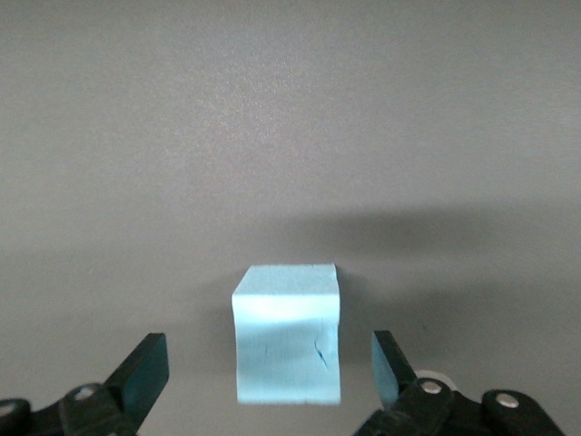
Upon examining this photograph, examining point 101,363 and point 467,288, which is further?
point 101,363

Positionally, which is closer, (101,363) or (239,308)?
(239,308)

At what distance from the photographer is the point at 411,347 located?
239 millimetres

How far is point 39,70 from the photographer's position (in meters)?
0.235

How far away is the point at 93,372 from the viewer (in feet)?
0.853

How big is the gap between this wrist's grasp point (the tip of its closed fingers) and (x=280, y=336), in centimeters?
1.6

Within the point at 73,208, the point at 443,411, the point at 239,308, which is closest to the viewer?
the point at 443,411

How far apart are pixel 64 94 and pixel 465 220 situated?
27.9 centimetres

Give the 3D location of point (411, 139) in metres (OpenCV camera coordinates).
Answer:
(0.075, -0.052, 0.222)

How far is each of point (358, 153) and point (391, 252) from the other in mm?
68

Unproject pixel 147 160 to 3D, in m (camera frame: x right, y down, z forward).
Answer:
(-0.098, -0.042, 0.237)

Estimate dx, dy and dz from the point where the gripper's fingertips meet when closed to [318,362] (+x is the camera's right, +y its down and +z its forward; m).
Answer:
(0.023, 0.010, 0.015)

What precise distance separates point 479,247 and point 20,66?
0.328 m

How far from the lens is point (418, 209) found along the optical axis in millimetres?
227

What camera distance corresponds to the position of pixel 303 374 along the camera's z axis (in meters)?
0.180

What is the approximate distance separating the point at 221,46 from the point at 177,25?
0.032 metres

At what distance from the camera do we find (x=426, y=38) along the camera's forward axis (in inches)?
8.43

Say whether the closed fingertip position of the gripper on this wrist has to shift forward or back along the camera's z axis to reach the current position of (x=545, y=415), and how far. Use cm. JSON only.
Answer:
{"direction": "back", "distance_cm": 7.2}

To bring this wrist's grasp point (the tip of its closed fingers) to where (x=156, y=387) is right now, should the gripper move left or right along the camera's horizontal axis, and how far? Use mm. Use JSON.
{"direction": "left", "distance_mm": 44}

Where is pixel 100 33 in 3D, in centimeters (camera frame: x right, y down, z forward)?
(-12.7, -12.4, 22.9)

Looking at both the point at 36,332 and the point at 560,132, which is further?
the point at 36,332

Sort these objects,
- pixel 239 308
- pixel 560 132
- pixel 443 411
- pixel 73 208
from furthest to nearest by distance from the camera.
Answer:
pixel 73 208
pixel 560 132
pixel 239 308
pixel 443 411

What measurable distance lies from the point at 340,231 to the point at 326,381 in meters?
0.094

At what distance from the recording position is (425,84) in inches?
8.57

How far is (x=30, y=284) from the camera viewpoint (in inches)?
10.03

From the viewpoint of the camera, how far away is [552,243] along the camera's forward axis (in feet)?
0.734

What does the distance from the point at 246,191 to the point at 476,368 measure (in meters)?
0.197
